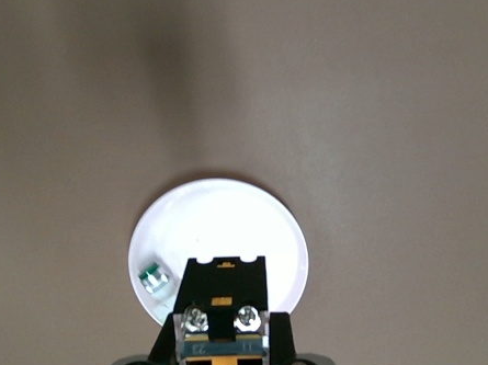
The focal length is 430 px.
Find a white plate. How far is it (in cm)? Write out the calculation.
Location: (205, 219)
Edges: (128, 256), (304, 240)
Size in pixels = sqrt((304 - 128)**2 + (256 - 240)**2) = 177 px
Real size ~ 18.0 cm
Distance from the camera = focal length * real size / size in pixels = 430 * 18.0 / 177 = 43.7 cm
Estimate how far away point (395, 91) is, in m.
0.416
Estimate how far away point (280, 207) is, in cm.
42.6
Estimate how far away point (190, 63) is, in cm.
40.6
